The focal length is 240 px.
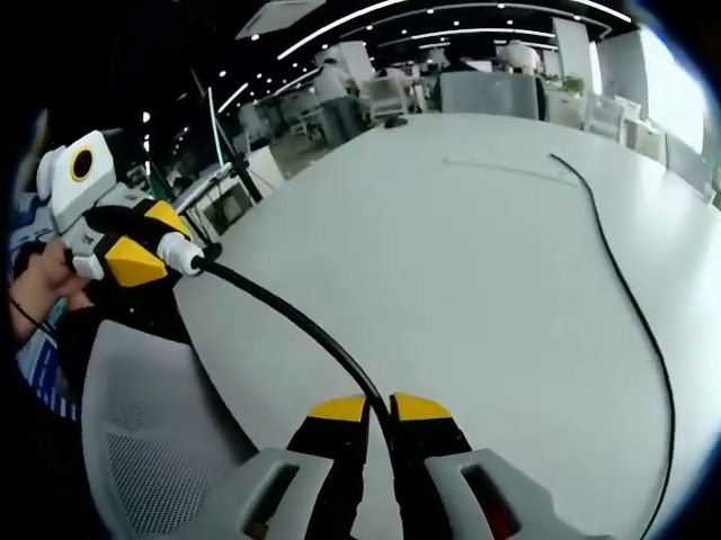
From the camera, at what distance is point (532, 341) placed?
17.4 cm

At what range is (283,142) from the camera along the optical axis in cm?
443.5

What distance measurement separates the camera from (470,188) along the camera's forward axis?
0.362m

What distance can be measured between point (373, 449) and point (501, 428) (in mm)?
102

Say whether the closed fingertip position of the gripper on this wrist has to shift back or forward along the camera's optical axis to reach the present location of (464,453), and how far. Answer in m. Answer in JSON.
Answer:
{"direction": "back", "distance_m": 0.074}

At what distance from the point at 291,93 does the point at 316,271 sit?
584.4cm

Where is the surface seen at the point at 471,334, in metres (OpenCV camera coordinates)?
(0.091, 0.050, 0.200)

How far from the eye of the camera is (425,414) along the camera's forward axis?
0.080 m

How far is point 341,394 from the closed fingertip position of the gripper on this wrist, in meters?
0.087

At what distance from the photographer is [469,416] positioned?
0.152 m

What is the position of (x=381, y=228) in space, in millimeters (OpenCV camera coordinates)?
(15, -75, 346)

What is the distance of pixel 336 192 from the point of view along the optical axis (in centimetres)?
48.6

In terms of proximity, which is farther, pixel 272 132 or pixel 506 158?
pixel 272 132

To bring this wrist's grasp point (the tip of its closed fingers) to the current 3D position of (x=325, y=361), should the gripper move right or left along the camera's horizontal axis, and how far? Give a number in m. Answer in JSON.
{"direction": "left", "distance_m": 0.049}

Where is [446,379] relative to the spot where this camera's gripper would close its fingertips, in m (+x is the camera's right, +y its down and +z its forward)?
(0.059, 0.022, 0.054)

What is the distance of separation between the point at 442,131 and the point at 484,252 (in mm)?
605

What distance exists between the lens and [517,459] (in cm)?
11.4

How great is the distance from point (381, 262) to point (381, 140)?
60.8 centimetres

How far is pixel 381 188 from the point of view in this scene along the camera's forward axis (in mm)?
440

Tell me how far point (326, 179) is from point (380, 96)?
269.5cm

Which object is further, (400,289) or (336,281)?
(336,281)

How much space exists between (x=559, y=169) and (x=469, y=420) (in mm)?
510

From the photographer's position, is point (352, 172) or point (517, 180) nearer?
point (517, 180)

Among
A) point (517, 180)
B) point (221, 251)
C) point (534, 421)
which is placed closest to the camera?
point (534, 421)

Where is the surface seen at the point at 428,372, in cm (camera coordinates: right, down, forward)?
(4.9, 7.9, 18.8)

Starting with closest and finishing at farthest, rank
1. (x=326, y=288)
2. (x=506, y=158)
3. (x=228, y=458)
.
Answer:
(x=228, y=458)
(x=326, y=288)
(x=506, y=158)

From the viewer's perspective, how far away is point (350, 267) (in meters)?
0.308
